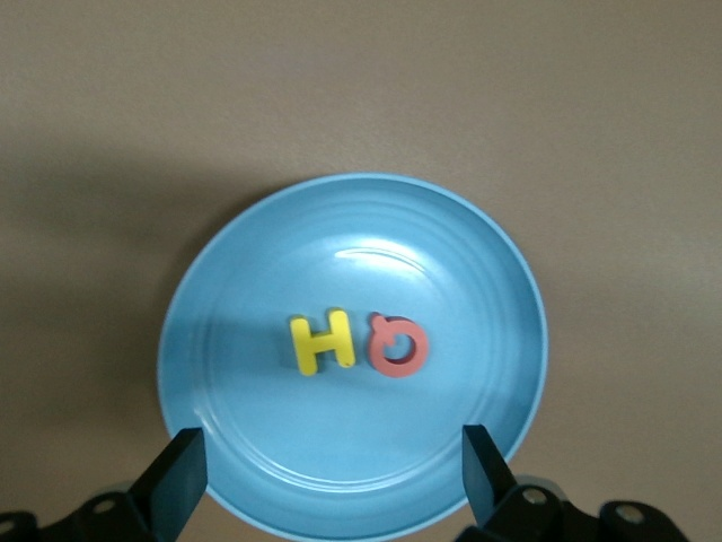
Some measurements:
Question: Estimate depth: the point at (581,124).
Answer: 242 millimetres.

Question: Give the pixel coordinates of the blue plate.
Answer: (226,453)

